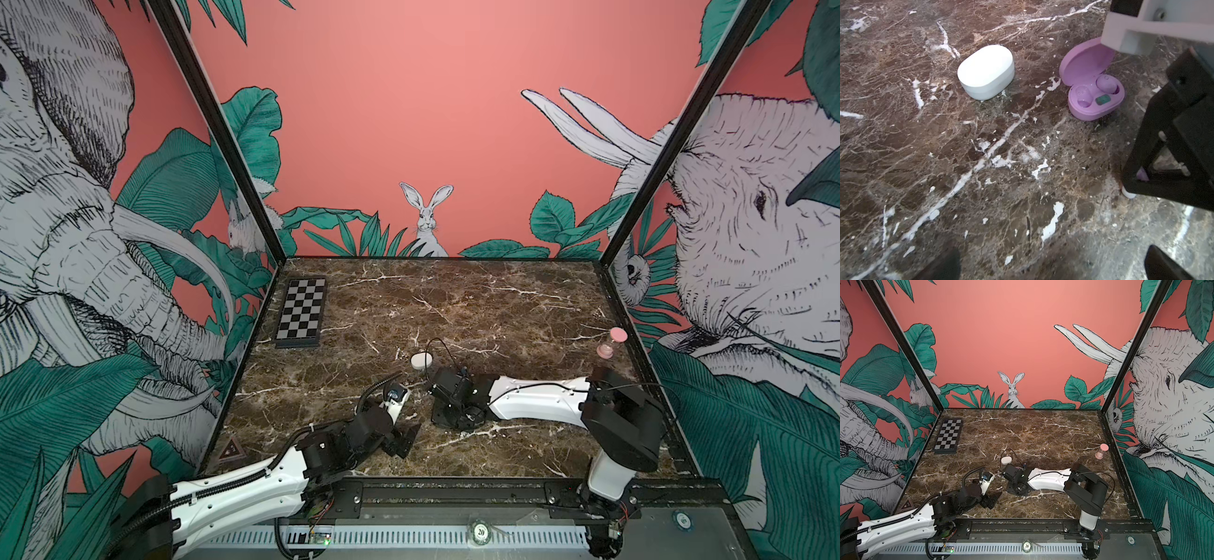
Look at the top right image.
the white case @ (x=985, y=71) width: 2.3 inches.
